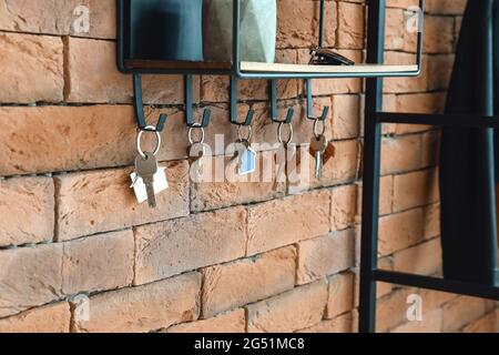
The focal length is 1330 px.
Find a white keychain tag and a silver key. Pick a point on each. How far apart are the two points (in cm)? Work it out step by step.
White keychain tag: at (156, 183), depth ~ 142.6 cm
Silver key: at (148, 175), depth ~ 141.5 cm
Difference across the image ~ 1.2 cm
Depth difference = 142.6 - 141.5 = 1.1 cm
Distance = sqrt(difference across the image**2 + depth difference**2) = sqrt(1.2**2 + 1.1**2) = 1.6 cm
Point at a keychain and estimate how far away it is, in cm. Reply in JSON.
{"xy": [149, 172], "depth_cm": 141.3}
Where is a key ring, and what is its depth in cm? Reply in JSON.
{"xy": [140, 139], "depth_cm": 144.7}
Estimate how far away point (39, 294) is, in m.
1.362
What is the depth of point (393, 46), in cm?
186.3
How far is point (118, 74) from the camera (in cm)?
141.7
